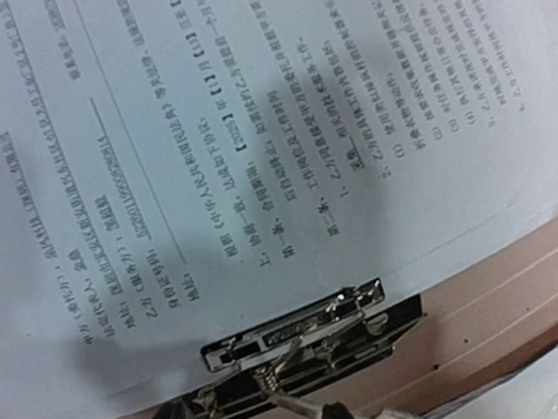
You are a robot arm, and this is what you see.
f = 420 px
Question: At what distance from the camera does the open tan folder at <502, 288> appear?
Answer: 0.159 meters

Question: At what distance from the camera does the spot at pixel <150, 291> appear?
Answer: 0.138 meters

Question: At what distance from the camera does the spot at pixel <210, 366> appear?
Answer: 0.141 meters

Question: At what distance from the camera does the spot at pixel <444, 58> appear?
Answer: 0.151 meters

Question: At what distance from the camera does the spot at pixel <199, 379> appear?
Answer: 0.141 meters

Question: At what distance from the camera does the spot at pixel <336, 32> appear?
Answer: 0.144 meters

